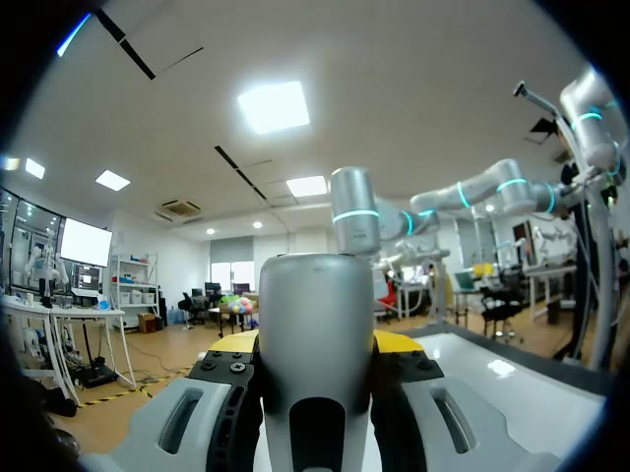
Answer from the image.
Question: I need to know: is the spot at (472, 150) nearer the camera than the spot at (296, 119) is?
A: No
B: Yes
Answer: A

Question: nearer the camera? the spot at (163, 279) or the spot at (441, 134)
A: the spot at (163, 279)
B: the spot at (441, 134)
Answer: B

Question: How far is the spot at (247, 300) from where the picture was taken?
A: 1.37 metres
B: 2.15 metres
Answer: B

Question: Depth reading at the spot at (266, 86)?
A: 3.20 metres
B: 1.46 metres
Answer: B

Question: What's the depth to the spot at (201, 314)?
A: 9.62 metres
B: 4.37 metres
Answer: B

